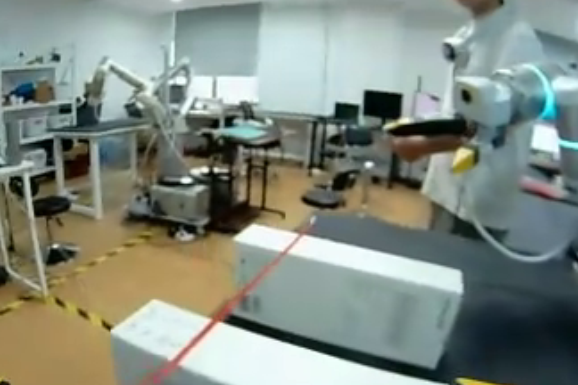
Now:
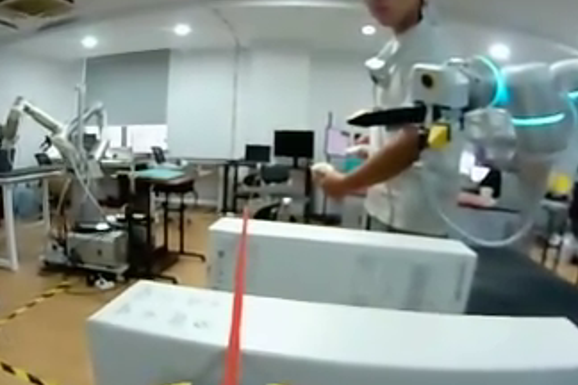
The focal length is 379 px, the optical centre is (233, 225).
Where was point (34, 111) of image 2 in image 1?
[120, 70]
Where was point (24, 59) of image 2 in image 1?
[111, 14]
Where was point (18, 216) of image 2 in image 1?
[106, 165]
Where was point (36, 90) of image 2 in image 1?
[125, 42]
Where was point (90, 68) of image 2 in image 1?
[179, 20]
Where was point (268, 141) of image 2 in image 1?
[357, 100]
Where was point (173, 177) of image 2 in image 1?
[257, 137]
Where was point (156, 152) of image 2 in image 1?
[244, 106]
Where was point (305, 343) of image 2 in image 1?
[231, 372]
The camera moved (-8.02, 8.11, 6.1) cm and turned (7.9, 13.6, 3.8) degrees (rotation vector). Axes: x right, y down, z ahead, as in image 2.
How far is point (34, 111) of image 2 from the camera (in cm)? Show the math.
In image 1: (120, 70)
Lens distortion: too large to triangulate
Depth by eye ≈ 230.9 cm
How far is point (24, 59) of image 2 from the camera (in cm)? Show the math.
In image 1: (111, 14)
Lens distortion: too large to triangulate
Depth by eye ≈ 440.7 cm
